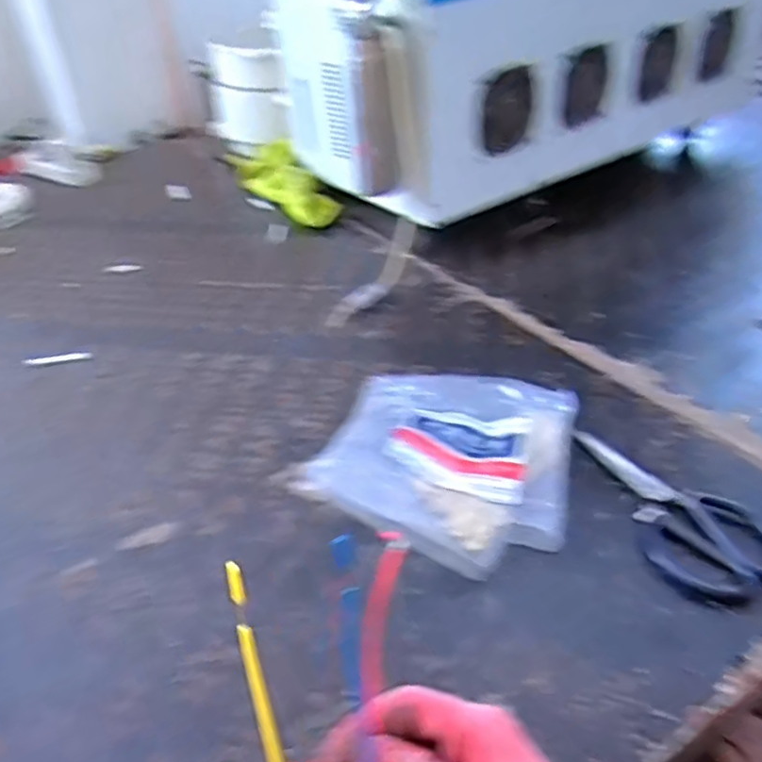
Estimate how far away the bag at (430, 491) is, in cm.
61.5
